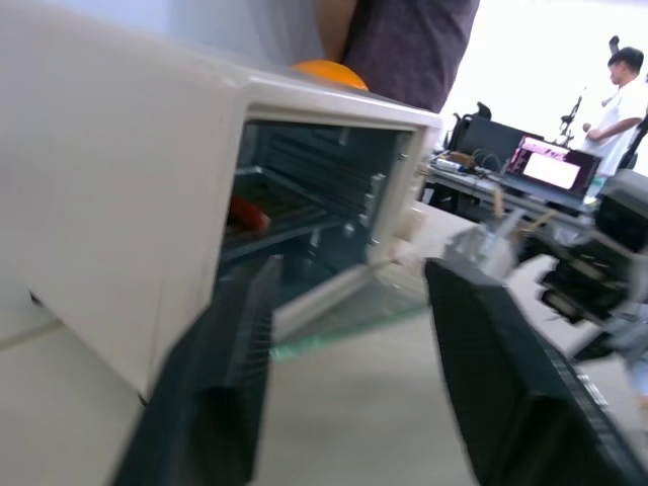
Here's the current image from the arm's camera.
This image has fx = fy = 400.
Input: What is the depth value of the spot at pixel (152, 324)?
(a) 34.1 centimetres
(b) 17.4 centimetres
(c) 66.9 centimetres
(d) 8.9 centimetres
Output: (b) 17.4 centimetres
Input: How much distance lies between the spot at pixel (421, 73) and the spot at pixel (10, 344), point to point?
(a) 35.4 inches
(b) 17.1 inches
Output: (a) 35.4 inches
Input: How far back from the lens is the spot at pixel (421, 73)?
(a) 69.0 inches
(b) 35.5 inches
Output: (b) 35.5 inches
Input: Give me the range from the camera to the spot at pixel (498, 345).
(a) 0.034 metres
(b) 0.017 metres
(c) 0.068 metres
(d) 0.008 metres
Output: (c) 0.068 metres
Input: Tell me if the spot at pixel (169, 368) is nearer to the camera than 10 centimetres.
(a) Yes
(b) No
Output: (a) Yes
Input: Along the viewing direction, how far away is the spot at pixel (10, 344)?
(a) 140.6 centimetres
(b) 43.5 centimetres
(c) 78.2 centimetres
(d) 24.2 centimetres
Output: (d) 24.2 centimetres
